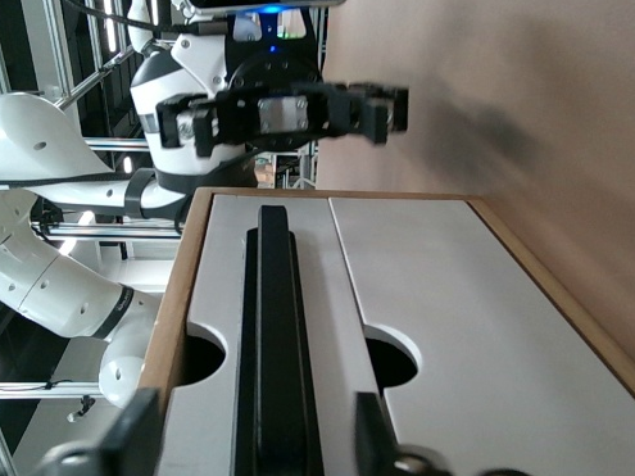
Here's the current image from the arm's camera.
From the lens, the surface at (598, 181) is about two hundred forty-three millimetres away.
The surface at (361, 200) lies at roughly three hundred forty-three millimetres from the camera.
Of the surface at (312, 395) and the surface at (146, 421), the one farther from the camera is the surface at (312, 395).
Between the surface at (382, 204) and the surface at (148, 182), the greater distance from the camera belongs to the surface at (148, 182).
From where the picture was taken, the surface at (557, 54) is about two hundred seventy-six millimetres away.
